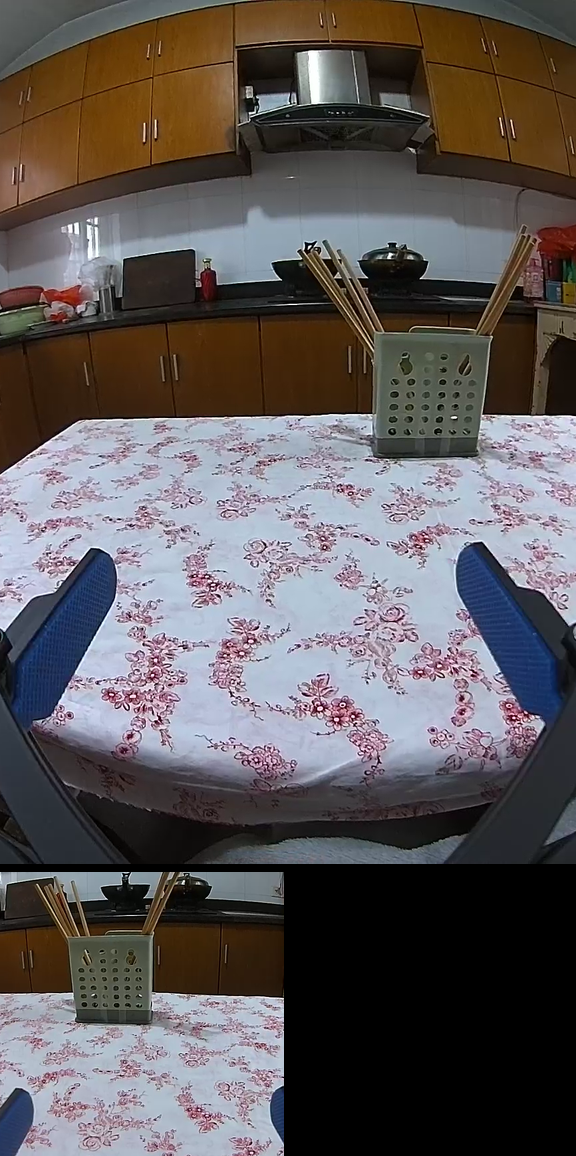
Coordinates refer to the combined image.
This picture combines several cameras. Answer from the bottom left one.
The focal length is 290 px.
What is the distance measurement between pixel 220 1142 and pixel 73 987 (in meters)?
0.336

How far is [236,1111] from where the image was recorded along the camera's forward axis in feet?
0.869

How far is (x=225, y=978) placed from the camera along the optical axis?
1.647 meters

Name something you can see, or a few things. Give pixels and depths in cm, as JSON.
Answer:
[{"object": "holder", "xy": [112, 979], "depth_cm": 45.2}]

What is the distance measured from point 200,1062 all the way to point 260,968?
144.2 centimetres

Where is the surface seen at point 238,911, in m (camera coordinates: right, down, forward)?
(0.725, -0.770, 1.987)

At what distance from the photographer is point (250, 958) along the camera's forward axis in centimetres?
159.0

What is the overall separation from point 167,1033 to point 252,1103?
194mm

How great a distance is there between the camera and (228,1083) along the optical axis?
0.310 meters

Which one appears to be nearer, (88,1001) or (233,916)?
(88,1001)

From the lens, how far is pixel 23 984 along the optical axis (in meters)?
1.723

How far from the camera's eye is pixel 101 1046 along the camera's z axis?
40.0cm

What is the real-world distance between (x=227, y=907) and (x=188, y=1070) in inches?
77.88

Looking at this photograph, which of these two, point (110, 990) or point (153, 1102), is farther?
point (110, 990)

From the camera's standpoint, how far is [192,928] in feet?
5.089

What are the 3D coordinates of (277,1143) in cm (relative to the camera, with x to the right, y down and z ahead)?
(12.1, 11.7, 21.9)

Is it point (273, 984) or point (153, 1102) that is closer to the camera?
point (153, 1102)

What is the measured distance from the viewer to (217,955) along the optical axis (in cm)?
159.8
